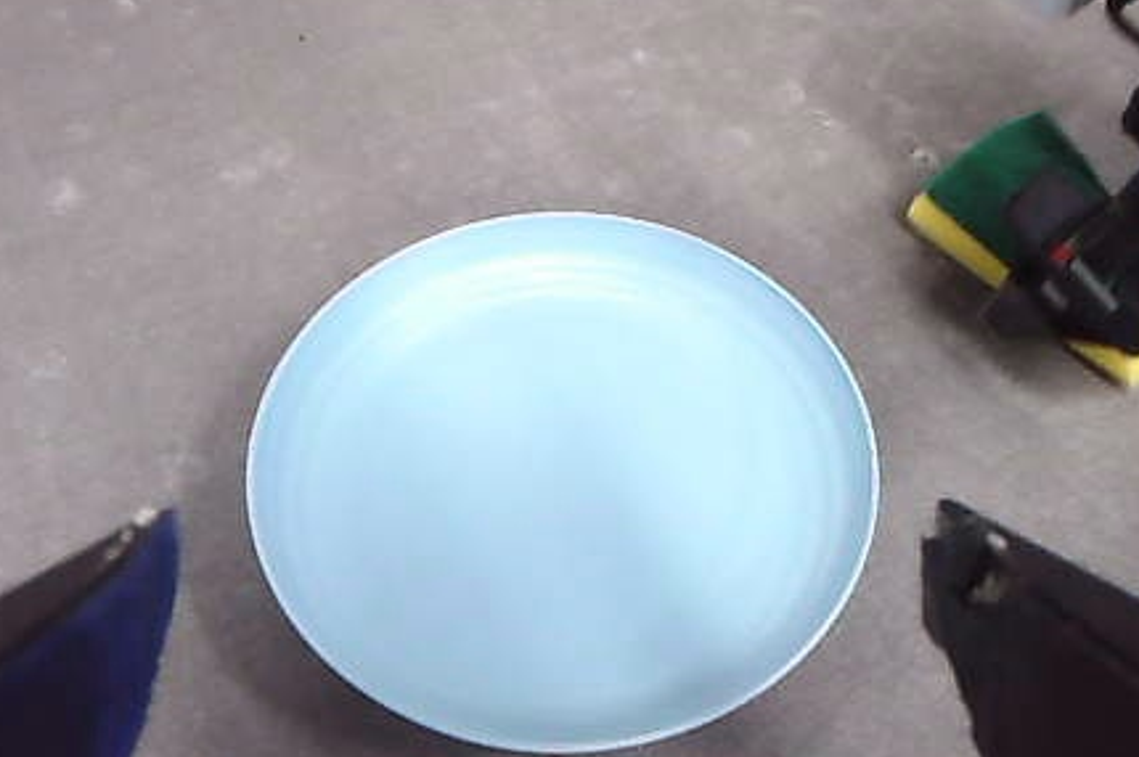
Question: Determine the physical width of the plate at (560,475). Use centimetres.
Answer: Close to 19.8cm.

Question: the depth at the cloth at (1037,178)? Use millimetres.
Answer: 404mm from the camera.

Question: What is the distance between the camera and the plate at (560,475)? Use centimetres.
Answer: About 40.1cm.

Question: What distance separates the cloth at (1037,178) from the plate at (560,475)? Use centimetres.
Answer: Straight line: 18.8cm.

